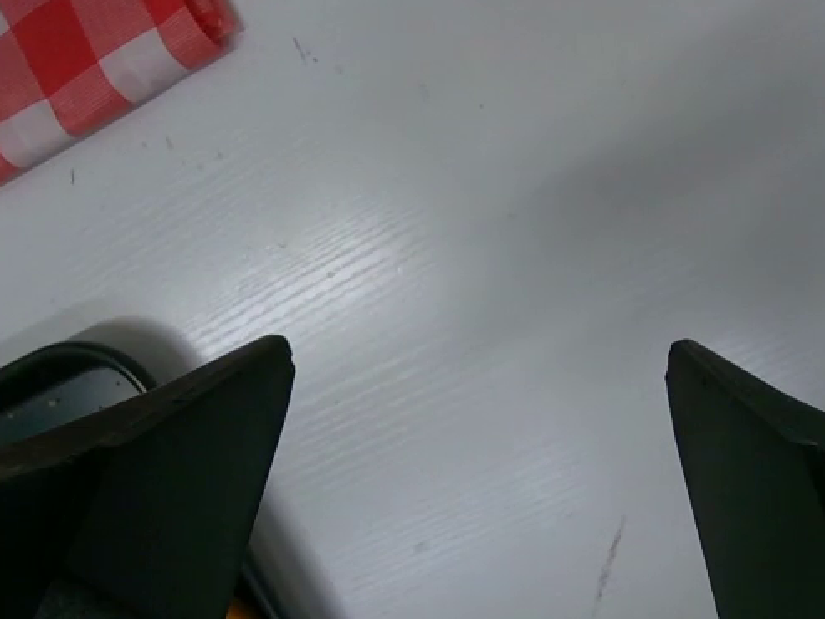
Operator: Side of the red checked cloth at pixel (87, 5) with respect to the end effector: left or right?
Robot: Left.
Operator: Question for the scene: gripper goes 20 inches ahead in its facing direction — is the red checked cloth still beyond it?
Robot: No.
